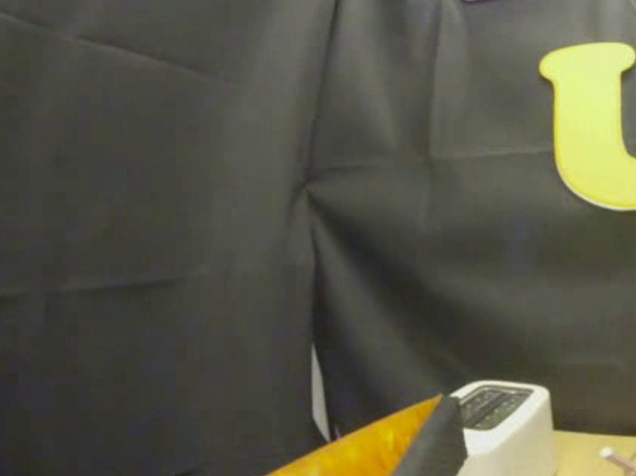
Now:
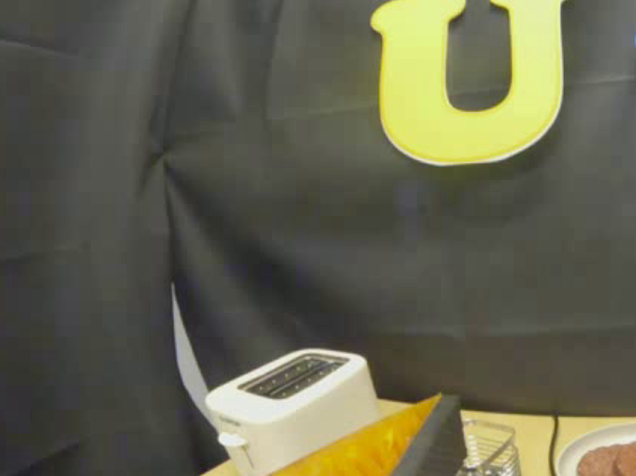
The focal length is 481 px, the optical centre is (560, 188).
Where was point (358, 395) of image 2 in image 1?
[543, 424]
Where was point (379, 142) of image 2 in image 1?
[554, 186]
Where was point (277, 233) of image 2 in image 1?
[438, 267]
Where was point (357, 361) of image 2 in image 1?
[540, 392]
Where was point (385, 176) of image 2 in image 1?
[551, 215]
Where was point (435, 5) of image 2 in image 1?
[605, 57]
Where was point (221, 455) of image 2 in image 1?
out of view
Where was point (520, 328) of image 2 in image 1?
out of view
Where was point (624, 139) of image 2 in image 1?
out of view
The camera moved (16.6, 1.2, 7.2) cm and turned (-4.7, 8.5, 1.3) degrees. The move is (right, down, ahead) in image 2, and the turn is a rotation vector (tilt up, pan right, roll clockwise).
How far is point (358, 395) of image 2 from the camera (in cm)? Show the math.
In image 1: (543, 424)
Lens distortion: too large to triangulate
Depth by eye: about 56.2 cm
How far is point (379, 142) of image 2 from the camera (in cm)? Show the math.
In image 1: (554, 186)
Lens distortion: too large to triangulate
Depth by eye: about 75.5 cm
